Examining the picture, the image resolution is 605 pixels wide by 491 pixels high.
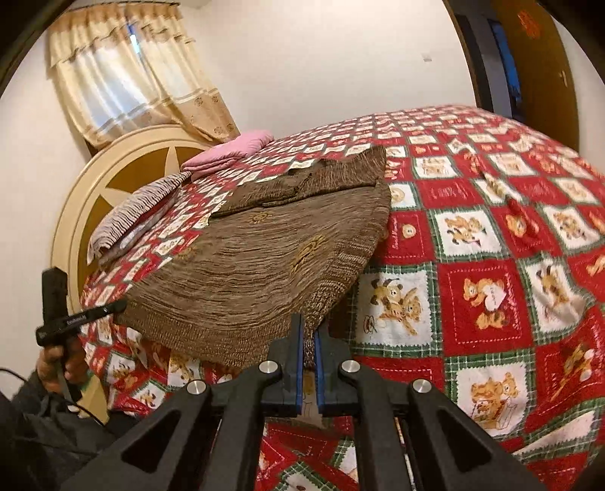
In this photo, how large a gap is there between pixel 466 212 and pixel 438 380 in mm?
190

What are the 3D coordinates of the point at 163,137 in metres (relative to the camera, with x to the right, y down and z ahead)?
(-0.811, -0.697, 0.990)

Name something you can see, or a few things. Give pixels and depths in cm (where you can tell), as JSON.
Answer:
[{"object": "round headboard", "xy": [95, 196]}, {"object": "cover", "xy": [492, 264], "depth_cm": 16.4}, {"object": "sweater", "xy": [261, 264]}]

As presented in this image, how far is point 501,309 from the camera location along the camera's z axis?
0.139 metres

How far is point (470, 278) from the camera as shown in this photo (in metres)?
0.168

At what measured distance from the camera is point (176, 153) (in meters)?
1.060

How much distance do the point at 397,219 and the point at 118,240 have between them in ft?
2.705

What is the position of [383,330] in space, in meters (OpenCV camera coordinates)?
(0.064, 0.059, 0.178)

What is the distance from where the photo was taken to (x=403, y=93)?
3.731ft

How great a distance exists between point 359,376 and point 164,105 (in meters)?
1.472

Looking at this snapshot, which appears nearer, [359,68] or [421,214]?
[421,214]

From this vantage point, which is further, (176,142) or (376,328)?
(176,142)

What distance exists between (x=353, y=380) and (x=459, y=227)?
8.40 inches

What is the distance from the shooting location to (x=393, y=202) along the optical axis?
28.4 cm

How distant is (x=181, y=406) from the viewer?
0.198ft

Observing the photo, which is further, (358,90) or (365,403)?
(358,90)

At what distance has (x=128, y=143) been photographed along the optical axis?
863mm

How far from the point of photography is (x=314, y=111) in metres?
1.322
